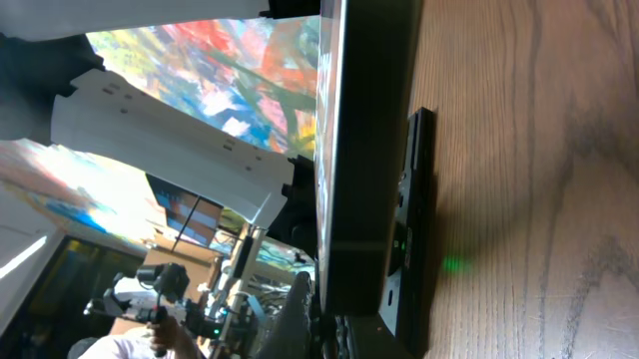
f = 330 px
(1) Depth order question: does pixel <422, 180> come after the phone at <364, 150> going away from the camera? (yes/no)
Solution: yes
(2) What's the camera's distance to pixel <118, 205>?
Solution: Maybe 2.650 m.
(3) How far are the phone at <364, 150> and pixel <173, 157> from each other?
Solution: Best guess: 0.262 m.
